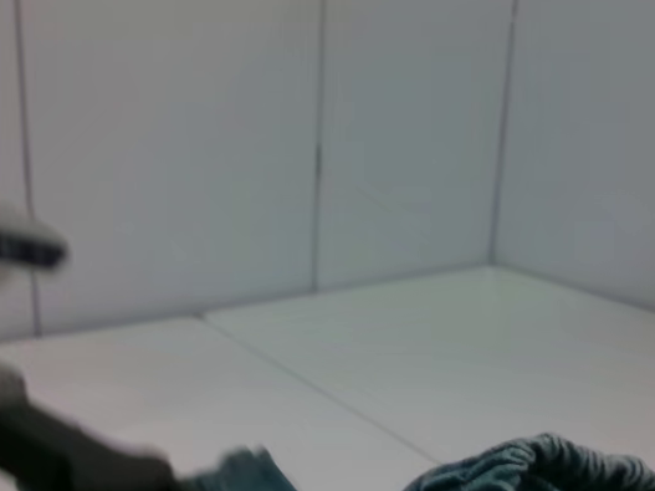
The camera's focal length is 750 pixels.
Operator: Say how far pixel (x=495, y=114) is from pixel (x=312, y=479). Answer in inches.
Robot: About 30.6 inches.
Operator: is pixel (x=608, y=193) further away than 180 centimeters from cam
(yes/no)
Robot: No.
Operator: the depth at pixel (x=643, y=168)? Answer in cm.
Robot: About 107.2 centimeters.
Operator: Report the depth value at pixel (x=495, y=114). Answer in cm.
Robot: About 121.4 centimeters.
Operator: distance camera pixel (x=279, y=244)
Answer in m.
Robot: About 1.035 meters.
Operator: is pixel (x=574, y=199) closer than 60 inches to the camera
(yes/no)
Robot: Yes.
